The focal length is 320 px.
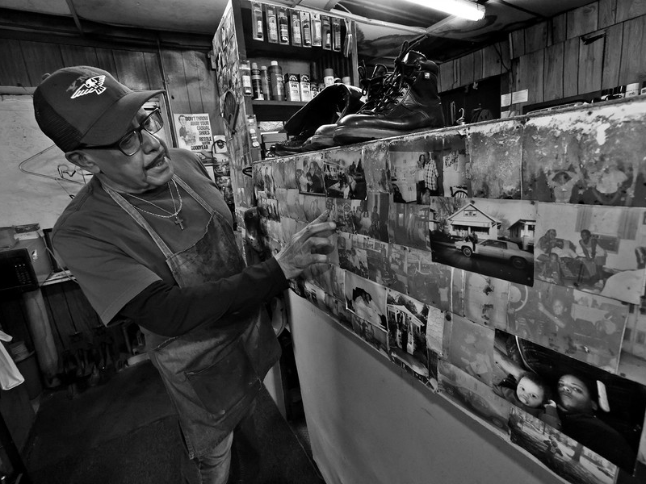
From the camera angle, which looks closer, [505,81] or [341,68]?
[341,68]

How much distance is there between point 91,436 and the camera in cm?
223

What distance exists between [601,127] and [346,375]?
1.04 m

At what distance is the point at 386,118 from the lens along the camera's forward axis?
32.4 inches

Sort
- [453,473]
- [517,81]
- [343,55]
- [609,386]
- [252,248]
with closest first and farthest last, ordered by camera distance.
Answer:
[609,386], [453,473], [252,248], [343,55], [517,81]

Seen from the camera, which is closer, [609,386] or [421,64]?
[609,386]

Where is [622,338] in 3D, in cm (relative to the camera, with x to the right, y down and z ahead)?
(34, 11, 36)

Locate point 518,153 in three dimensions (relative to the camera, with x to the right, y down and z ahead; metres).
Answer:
(0.26, -0.12, 0.42)

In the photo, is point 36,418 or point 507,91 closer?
point 36,418

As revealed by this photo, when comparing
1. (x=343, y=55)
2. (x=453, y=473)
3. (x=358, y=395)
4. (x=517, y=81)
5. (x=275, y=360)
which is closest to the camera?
(x=453, y=473)

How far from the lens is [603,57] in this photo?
2875 mm

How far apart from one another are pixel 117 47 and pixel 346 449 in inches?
130

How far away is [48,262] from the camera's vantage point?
108 inches

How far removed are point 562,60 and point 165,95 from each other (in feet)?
12.5

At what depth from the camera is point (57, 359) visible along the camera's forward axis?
9.19 feet

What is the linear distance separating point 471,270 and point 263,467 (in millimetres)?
1878

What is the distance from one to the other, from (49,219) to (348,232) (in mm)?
3039

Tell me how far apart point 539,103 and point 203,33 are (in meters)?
3.46

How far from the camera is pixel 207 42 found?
9.39 feet

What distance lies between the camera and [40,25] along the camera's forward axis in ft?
7.89

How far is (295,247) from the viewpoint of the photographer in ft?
3.08

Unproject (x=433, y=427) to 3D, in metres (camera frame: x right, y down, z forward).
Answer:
(0.28, 0.47, 0.80)

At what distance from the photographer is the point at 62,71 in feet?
3.27
